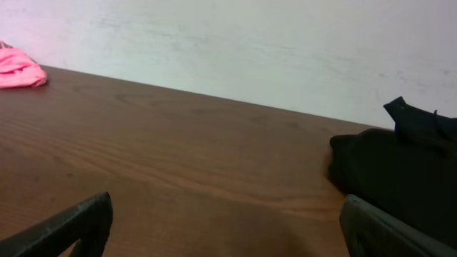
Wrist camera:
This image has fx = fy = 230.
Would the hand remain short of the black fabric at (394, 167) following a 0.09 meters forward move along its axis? yes
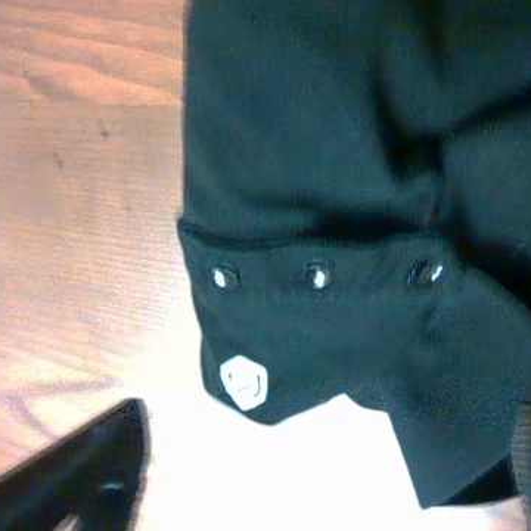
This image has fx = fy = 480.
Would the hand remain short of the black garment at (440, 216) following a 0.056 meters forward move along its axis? yes
